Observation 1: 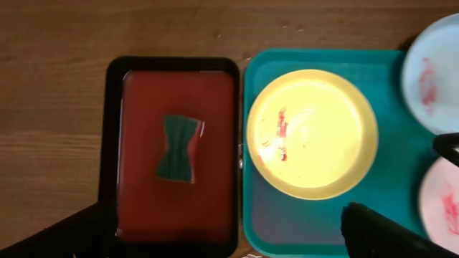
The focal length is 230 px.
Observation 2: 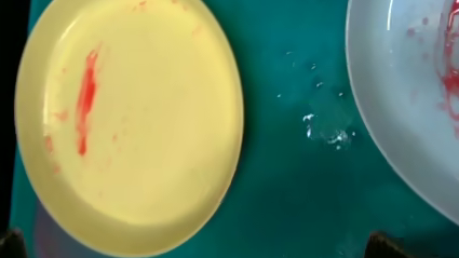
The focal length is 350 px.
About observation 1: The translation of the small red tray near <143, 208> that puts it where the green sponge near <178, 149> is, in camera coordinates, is 2 in right, 3 in up and 1 in back.
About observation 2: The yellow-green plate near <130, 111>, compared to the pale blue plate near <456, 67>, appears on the left side in the image.
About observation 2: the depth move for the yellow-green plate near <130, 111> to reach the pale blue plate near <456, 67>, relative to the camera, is closer
